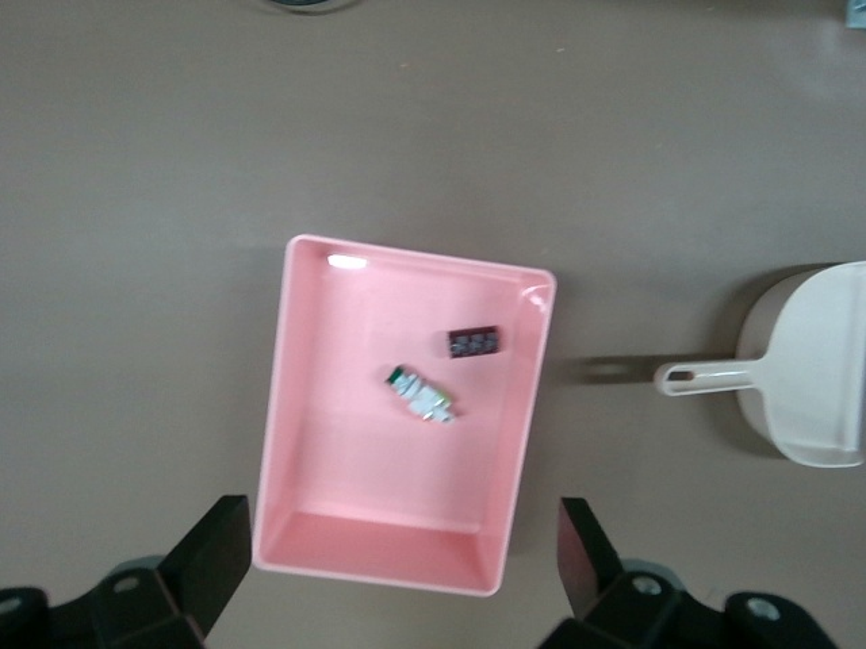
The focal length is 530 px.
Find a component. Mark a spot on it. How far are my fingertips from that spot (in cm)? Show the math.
Where the fingertips would meet: pixel (404, 528), depth ≈ 16.4 cm
Component: pixel (421, 394), depth ≈ 56.6 cm
Ahead = object depth - fingertip depth = 56.6 - 16.4 = 40.2 cm
Right of the fingertips ≈ -0.7 cm
Down from the fingertips ≈ 0.6 cm
Straight-line distance = √(ahead² + right² + down²) = √(40.2² + (-0.7)² + 0.6²) = 40.2 cm
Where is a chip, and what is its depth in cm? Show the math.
Position in the image: (471, 341)
Opposite edges: (448, 345), (500, 339)
Size in the image = √((500 - 448)² + (345 - 339)²) = 52 px
True size ≈ 5.6 cm
Depth = focal length × true size / size in the image = 530 × 5.6 / 52 = 57.1 cm
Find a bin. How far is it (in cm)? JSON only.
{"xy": [337, 473], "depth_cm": 59.3}
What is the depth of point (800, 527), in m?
0.628
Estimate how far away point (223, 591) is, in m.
0.135
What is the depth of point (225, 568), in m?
0.135
